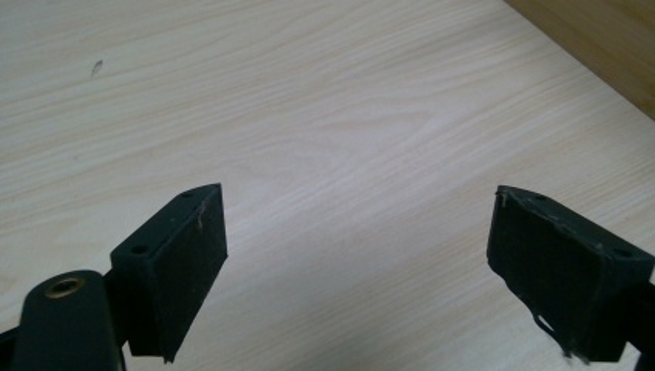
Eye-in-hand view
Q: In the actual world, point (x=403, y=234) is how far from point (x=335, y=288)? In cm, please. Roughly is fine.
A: ~4 centimetres
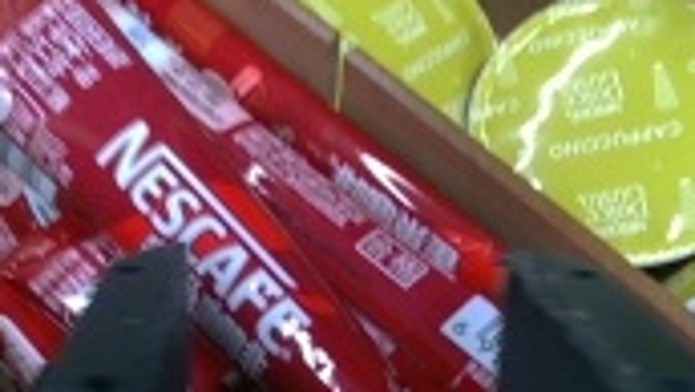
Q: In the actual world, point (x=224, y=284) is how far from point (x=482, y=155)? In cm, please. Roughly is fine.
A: ~4 centimetres
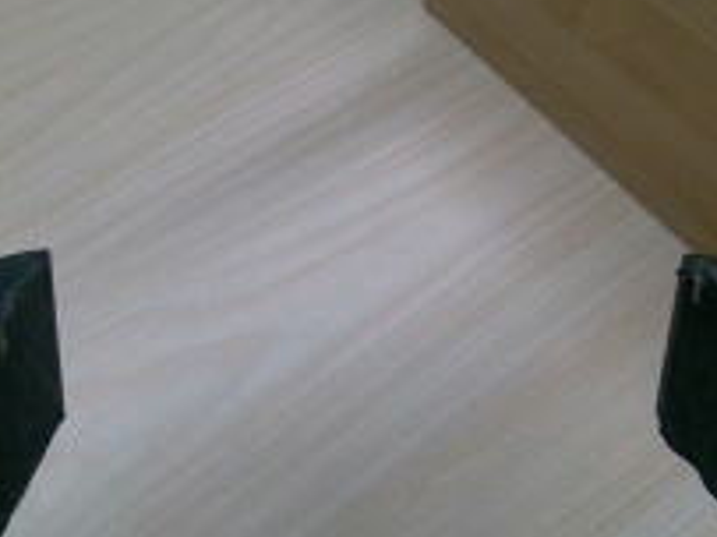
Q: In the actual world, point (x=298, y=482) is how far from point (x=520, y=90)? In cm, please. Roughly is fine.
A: ~15 centimetres
